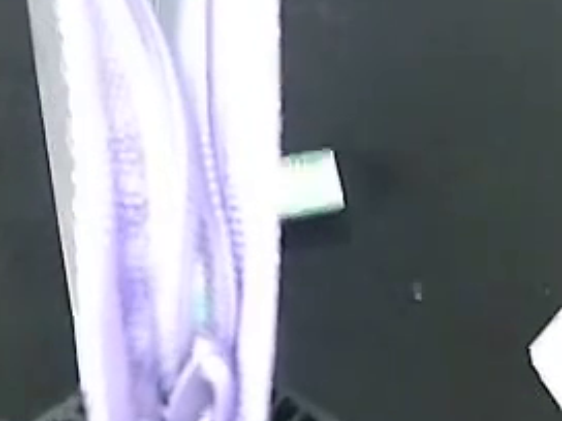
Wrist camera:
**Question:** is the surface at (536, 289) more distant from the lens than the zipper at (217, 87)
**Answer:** yes

